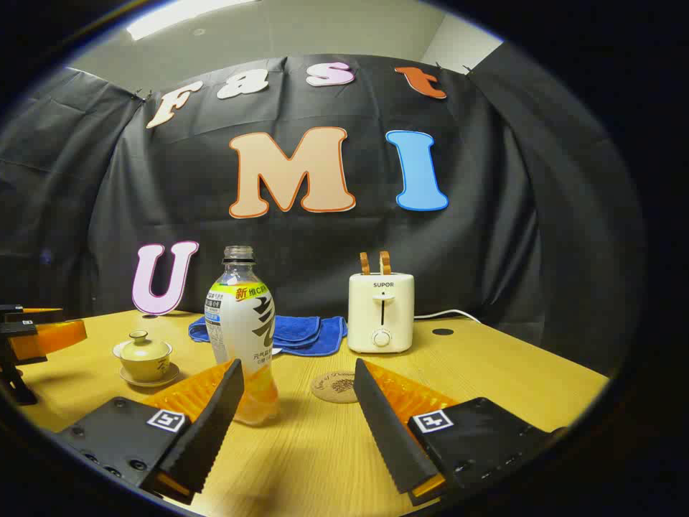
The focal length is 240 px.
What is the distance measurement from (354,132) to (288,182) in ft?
0.824

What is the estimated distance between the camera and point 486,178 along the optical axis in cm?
54.0

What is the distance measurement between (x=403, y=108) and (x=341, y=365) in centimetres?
77.2

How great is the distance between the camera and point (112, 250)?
0.450 meters

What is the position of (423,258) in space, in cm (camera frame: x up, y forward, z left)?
(0.0, 55.8, -20.2)

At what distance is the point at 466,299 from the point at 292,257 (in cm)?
49.1

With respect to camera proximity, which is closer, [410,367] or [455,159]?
[410,367]

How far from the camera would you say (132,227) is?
493 mm

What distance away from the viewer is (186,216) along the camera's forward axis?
56.2 cm

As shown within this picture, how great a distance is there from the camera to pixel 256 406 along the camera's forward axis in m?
0.158

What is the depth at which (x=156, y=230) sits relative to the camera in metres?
0.539

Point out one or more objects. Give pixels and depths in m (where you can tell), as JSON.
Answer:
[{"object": "smooth wooden table", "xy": [490, 388]}, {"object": "boxy cream toaster", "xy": [381, 312], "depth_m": 0.373}, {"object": "coaster", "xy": [335, 386], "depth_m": 0.263}, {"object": "bottle", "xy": [242, 334], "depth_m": 0.151}, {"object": "folded blue terry towel", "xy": [303, 332], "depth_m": 0.474}, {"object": "teacup", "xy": [144, 359], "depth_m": 0.173}]

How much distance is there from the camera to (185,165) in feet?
1.796

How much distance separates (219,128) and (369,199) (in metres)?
0.550

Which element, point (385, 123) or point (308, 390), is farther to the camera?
point (385, 123)

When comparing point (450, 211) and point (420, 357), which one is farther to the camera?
point (450, 211)

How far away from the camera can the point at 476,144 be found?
0.538 metres

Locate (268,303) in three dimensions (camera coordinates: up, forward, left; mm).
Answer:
(-40, 171, 60)
